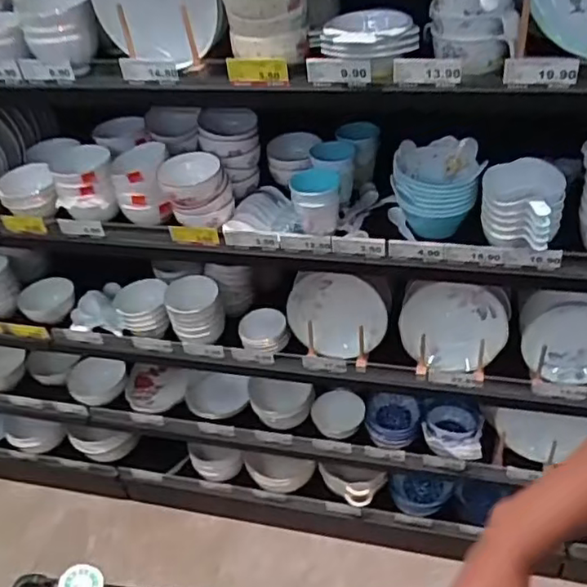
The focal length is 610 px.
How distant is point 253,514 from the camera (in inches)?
67.49

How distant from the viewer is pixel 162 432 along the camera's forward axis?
5.003ft

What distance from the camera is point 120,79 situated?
959 mm

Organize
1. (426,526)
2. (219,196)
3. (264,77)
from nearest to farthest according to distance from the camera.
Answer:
(264,77) → (219,196) → (426,526)

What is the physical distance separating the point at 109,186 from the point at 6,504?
1264mm

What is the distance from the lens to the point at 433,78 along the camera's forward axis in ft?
2.85

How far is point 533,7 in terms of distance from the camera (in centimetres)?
86.6

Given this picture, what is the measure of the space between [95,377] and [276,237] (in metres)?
0.78

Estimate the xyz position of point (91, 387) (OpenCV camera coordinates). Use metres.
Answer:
(-0.520, 0.242, 1.595)

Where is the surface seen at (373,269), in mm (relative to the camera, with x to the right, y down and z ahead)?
(142, -42, 1069)

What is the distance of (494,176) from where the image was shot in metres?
1.02

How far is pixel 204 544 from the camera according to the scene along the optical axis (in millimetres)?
1760

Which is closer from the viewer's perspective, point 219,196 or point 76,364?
point 219,196

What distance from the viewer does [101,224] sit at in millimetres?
1154

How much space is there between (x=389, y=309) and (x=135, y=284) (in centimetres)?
60.3

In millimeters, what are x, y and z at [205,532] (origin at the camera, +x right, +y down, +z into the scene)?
(-254, 690, 1773)

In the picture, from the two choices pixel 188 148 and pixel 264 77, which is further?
pixel 188 148

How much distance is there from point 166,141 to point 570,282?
2.544 feet

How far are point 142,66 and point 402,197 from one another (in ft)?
1.56

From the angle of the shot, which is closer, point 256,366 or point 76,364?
point 256,366

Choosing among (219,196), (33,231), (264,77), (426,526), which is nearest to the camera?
(264,77)

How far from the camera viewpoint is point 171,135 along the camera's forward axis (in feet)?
3.90

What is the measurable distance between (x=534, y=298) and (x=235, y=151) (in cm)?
64.0
